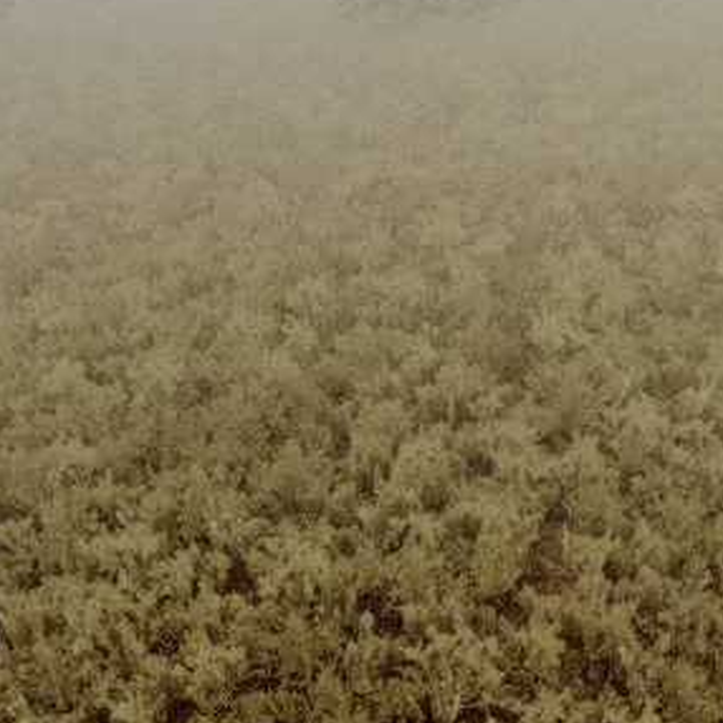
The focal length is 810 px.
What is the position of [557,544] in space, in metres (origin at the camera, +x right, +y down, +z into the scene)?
(1.48, 1.41, 6.08)

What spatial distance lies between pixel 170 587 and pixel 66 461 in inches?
75.5

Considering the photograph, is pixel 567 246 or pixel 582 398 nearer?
pixel 582 398

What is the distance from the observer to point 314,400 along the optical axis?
714cm

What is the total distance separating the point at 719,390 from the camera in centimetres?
703

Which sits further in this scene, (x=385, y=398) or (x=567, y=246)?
(x=567, y=246)

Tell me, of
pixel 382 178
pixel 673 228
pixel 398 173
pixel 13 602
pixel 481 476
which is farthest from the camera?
pixel 382 178

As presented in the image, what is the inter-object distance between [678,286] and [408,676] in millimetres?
5349

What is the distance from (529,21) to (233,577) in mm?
18991

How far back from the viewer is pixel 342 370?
7.83m

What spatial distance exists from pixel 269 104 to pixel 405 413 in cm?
1246

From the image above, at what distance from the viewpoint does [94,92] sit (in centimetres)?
2035

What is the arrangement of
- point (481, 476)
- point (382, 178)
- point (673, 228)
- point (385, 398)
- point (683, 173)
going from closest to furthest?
point (481, 476), point (385, 398), point (673, 228), point (683, 173), point (382, 178)

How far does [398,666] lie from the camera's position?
17.1ft

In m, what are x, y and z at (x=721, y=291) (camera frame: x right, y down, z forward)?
(3.56, -0.64, 8.24)

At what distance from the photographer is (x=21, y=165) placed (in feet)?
49.6

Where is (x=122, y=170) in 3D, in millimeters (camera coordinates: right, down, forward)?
(-4177, -3248, 14407)

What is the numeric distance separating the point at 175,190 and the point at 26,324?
3.85 metres

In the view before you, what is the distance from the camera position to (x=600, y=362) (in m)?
7.65

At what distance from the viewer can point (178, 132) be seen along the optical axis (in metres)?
16.8

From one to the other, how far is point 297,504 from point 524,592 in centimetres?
211

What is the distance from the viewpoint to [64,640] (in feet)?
17.8

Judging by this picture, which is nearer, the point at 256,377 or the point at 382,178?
the point at 256,377
